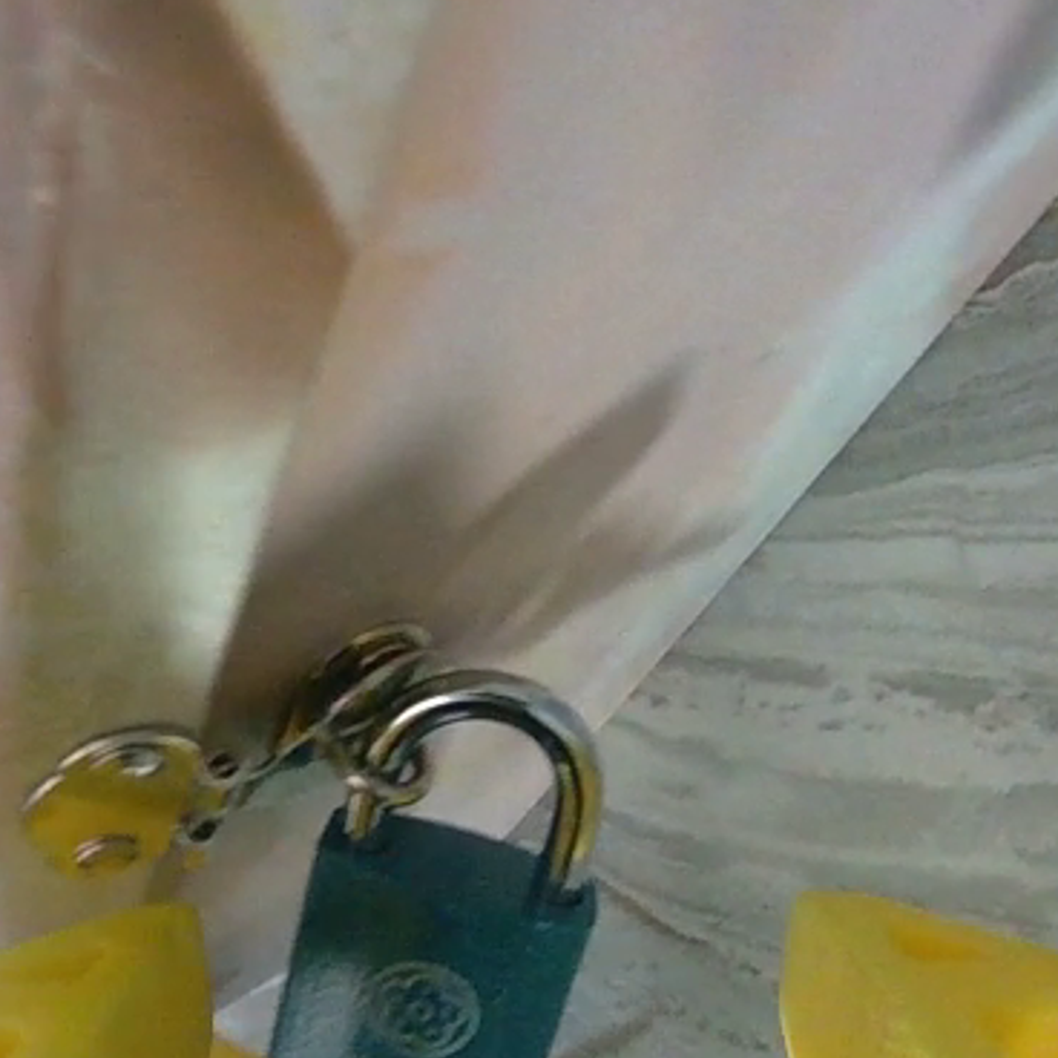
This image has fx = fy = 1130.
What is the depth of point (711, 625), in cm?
13.7
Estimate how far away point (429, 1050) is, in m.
0.097
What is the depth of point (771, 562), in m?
0.128
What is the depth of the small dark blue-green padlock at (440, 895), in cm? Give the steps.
Physical span: about 2.4 cm
Opposite edges: (317, 856), (585, 942)
Span in the image = sqrt((585 - 317)^2 + (942 - 856)^2) = 281 px
Distance = focal length * physical span / span in the image = 1130 * 2.4 / 281 = 9.7 cm
